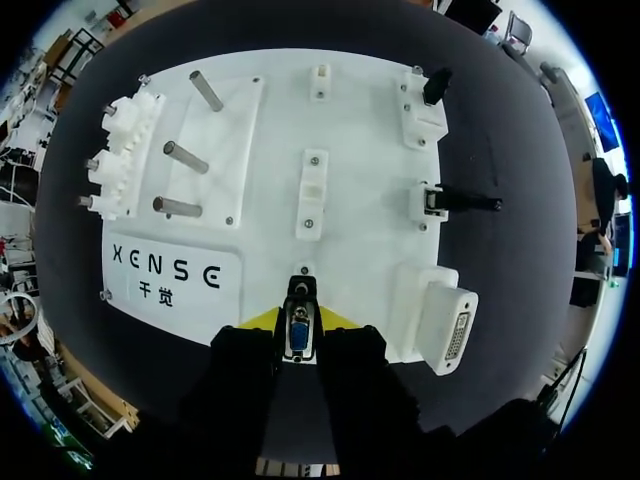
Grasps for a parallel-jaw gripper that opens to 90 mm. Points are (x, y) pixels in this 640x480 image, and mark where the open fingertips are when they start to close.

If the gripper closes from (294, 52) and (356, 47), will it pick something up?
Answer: No

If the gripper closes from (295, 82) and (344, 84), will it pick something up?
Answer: Yes

